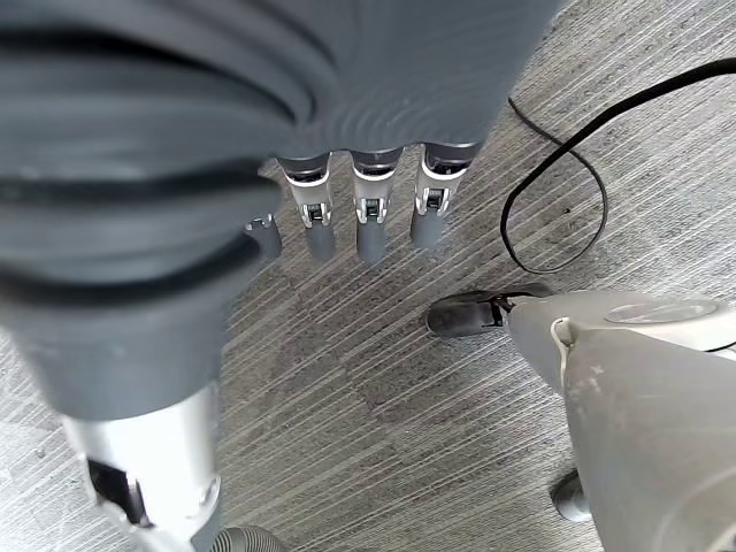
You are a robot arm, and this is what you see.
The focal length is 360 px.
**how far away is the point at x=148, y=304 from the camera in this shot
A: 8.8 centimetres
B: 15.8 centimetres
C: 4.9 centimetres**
C

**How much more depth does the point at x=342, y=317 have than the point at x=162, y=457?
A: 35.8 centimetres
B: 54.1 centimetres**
B

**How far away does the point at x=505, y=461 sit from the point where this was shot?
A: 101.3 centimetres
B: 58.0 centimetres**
B

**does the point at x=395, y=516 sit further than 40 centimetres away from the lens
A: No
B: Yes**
B

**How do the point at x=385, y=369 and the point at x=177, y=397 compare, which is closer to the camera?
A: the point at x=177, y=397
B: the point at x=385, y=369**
A

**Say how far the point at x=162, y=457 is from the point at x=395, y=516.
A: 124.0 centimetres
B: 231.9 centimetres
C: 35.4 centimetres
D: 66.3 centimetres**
D

